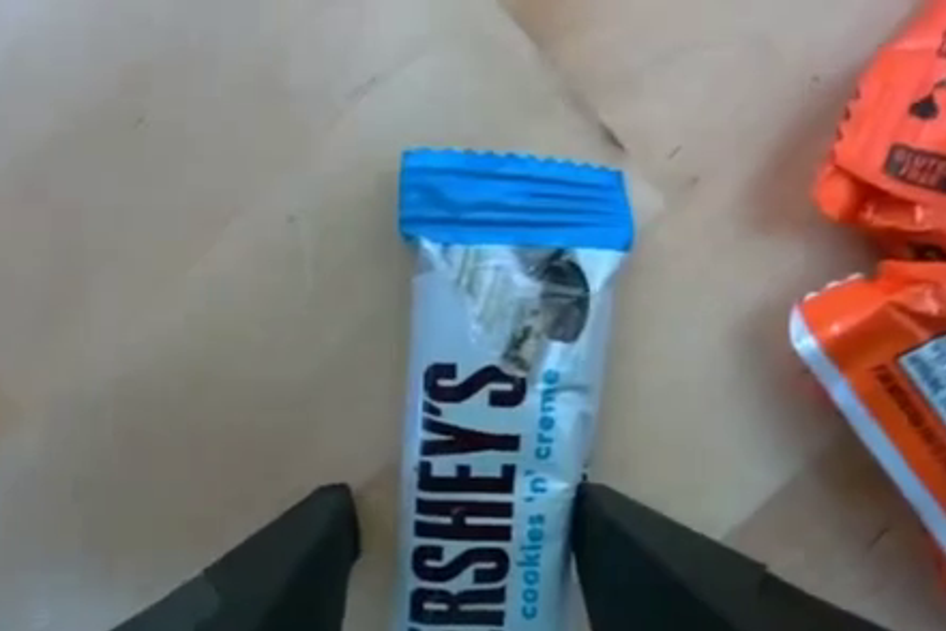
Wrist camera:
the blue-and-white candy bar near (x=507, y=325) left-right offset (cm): right by 0.4
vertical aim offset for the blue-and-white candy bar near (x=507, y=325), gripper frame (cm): up by 3.2
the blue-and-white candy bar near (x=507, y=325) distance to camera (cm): 9.3
